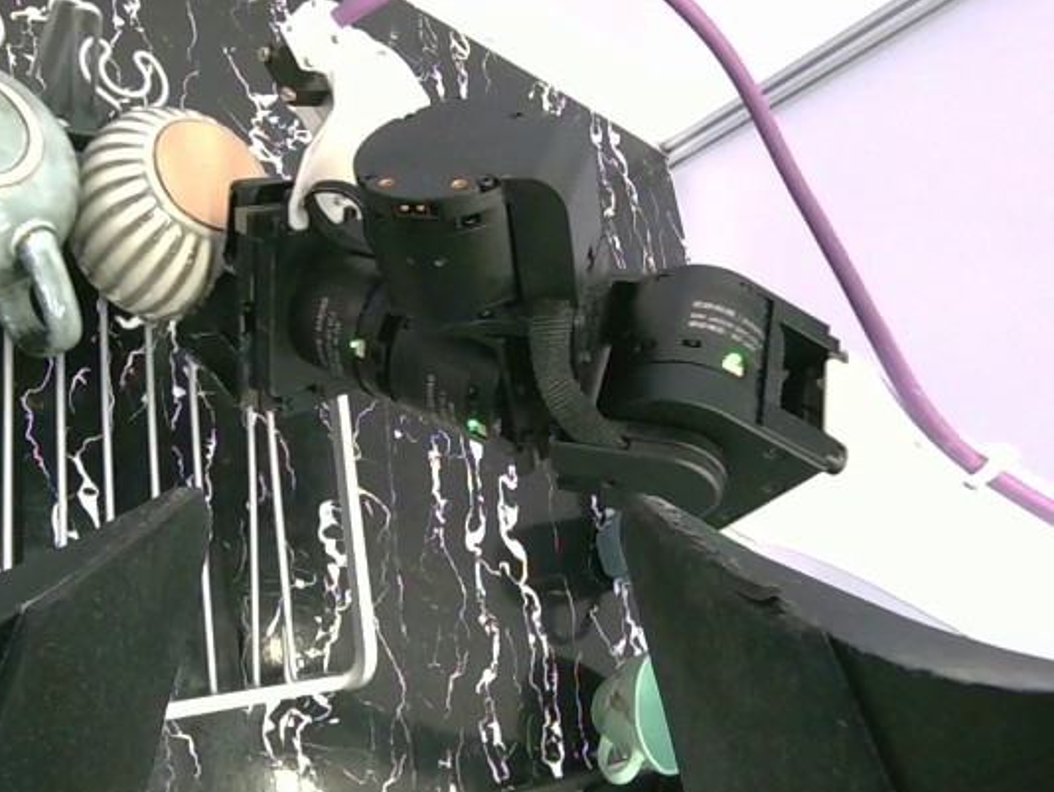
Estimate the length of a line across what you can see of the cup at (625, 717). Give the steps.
True span: about 7.1 cm
Opposite edges: (615, 674), (639, 771)
Span in the image = sqrt((639 - 615)^2 + (771 - 674)^2) = 100 px
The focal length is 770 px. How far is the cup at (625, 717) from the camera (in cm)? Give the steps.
Depth = focal length * true span / span in the image = 770 * 7.1 / 100 = 54.7 cm
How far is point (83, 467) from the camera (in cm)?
42.0
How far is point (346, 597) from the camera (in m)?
0.51
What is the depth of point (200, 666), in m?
0.43
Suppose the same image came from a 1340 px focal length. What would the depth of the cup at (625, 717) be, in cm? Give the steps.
Depth = focal length * true span / span in the image = 1340 * 7.1 / 100 = 95.1 cm
